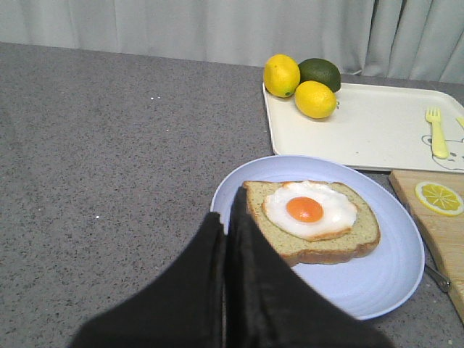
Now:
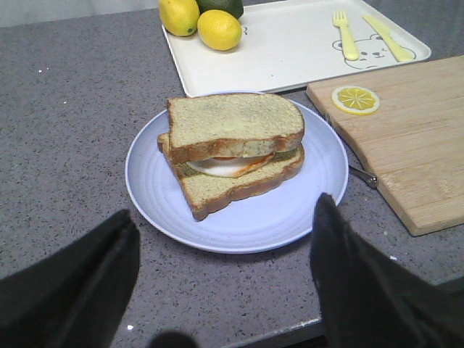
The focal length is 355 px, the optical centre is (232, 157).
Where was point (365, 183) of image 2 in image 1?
[436, 284]
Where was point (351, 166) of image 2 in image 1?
[425, 263]
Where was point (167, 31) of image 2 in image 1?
[266, 89]
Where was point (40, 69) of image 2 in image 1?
[153, 96]
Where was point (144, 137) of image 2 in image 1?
[231, 180]
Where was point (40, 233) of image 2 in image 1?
[126, 239]
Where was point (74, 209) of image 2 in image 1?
[157, 226]
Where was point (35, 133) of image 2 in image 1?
[138, 150]
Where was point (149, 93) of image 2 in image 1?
[240, 140]
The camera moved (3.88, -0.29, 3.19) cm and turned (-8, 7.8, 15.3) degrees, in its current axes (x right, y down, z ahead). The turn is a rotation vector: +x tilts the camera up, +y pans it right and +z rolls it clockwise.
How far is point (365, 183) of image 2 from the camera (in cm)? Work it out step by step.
Same point in image 1: (436, 284)
Lens distortion: small
With the camera's turn undone = (436, 284) rotated by (8, -7.8, -15.3) degrees = (389, 178)
Disparity in x = 389 - 365 = 24 px
Pixels from centre = 389 - 232 = 157 px
Depth = (focal length * move right - pixels from centre * move ahead) / disparity = (355 * 3.88 - 157 * 3.19) / 24 = (1377.4 - 500.83) / 24 = 876.57 / 24 = 36.5 cm
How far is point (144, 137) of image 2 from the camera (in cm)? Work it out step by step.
Same point in image 1: (231, 180)
Lens distortion: small
With the camera's turn undone = (231, 180) rotated by (8, -7.8, -15.3) degrees = (182, 137)
Disparity in x = 182 - 144 = 38 px
Pixels from centre = 182 - 232 = -50 px
Depth = (focal length * move right - pixels from centre * move ahead) / disparity = (355 * 3.88 - (-50) * 3.19) / 38 = (1377.4 - (-159.5)) / 38 = 1536.9 / 38 = 40.4 cm
